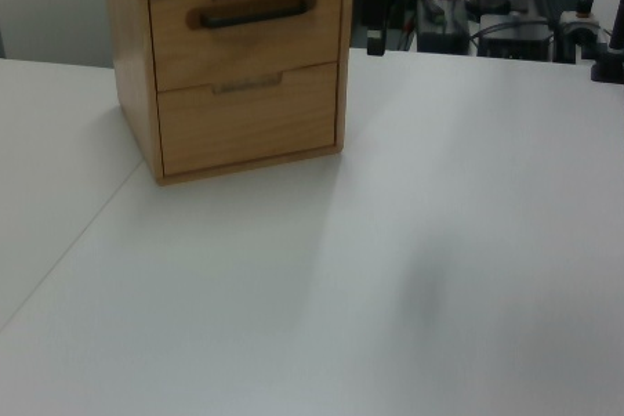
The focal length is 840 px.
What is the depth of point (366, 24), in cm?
101.8
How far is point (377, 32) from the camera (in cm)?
103.6
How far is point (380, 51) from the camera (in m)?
1.05
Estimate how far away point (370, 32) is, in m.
1.04
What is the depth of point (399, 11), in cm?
111.1
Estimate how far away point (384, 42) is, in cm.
104.7
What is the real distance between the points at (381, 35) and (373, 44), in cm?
1.5
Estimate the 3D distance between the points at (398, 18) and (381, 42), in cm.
9.4
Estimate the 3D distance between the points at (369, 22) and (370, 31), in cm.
2.4
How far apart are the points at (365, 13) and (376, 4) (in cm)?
1.7
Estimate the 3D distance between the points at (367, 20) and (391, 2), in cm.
3.9
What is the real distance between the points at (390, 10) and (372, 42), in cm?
4.2
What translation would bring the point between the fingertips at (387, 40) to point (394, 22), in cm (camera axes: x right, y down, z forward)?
1.5, -3.1, 2.7
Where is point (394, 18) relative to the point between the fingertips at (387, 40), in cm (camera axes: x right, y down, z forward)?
1.5, -3.6, 2.4
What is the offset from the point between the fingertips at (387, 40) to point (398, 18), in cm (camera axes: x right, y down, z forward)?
2.0, -3.5, 2.1
